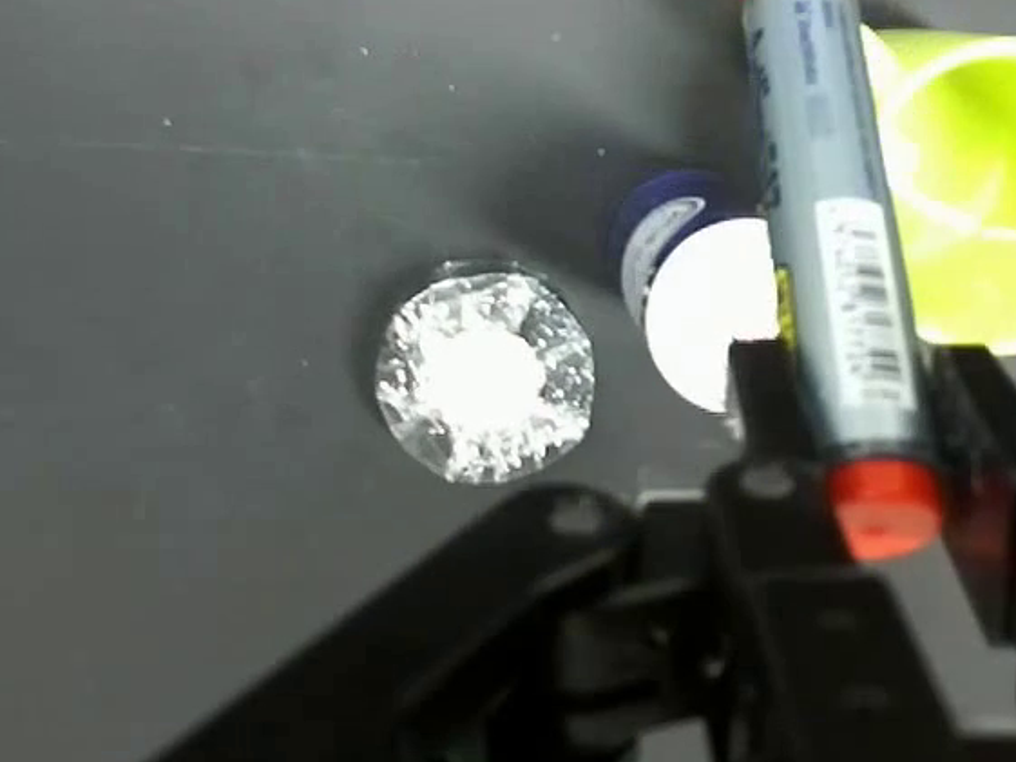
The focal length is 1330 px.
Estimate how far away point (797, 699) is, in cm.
9.0
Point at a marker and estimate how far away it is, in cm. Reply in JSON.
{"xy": [844, 303], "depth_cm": 16.7}
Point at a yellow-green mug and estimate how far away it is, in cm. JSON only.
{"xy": [1013, 131], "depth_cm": 41.8}
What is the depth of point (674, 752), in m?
0.492
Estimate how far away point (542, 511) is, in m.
0.120
